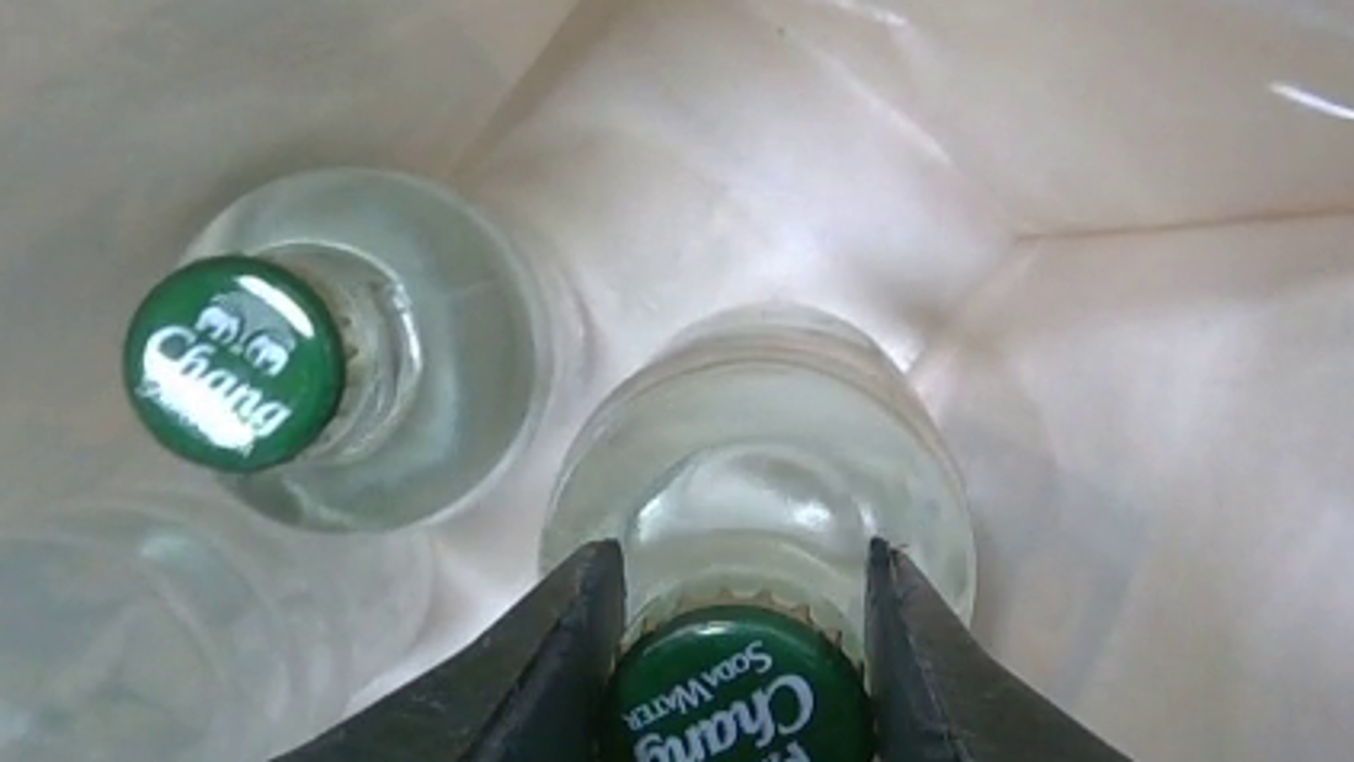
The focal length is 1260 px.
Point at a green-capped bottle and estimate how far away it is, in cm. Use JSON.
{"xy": [347, 347], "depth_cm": 15.9}
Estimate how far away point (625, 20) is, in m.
0.312
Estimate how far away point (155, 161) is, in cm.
19.4
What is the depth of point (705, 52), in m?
0.317
